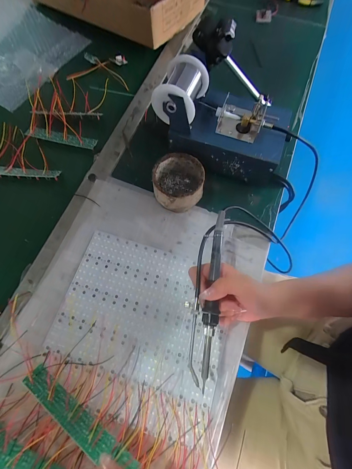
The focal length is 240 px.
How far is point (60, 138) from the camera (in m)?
0.446
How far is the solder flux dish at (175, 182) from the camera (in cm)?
39.4
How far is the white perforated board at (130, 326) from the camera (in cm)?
34.7
